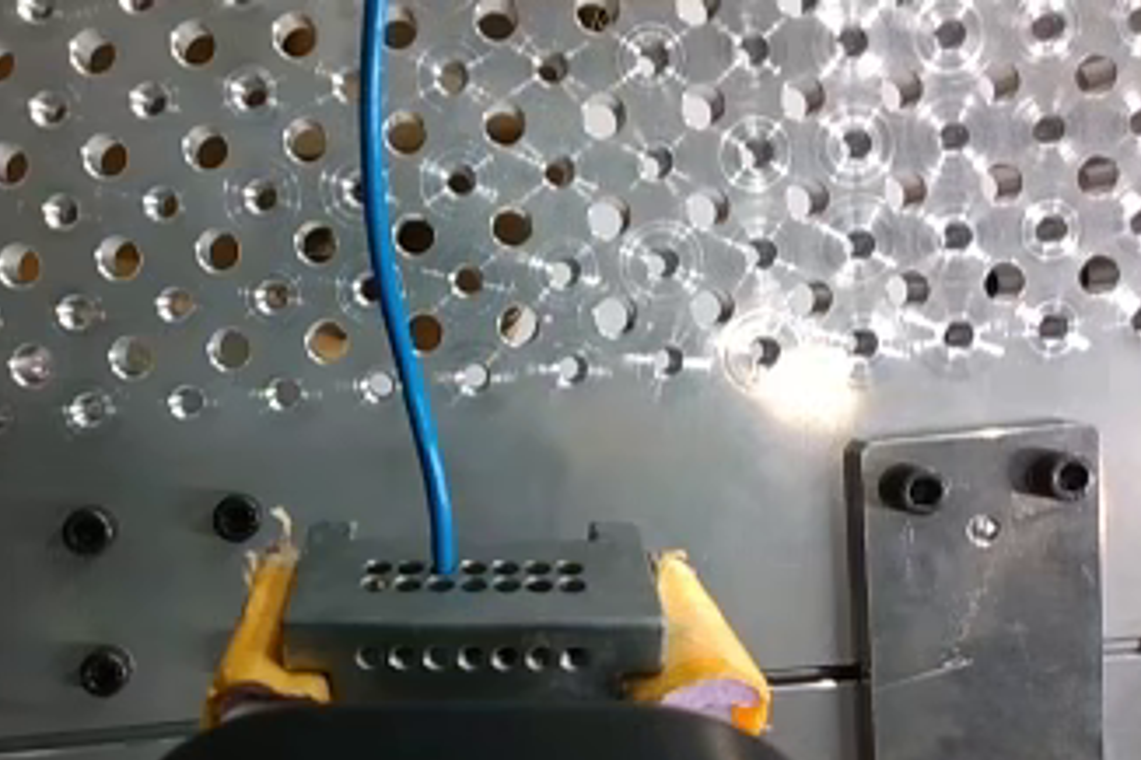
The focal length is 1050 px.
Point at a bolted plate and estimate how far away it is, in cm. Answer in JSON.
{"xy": [978, 614], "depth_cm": 22.2}
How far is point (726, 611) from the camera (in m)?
0.226
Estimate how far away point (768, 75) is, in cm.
21.2
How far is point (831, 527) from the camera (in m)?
0.224
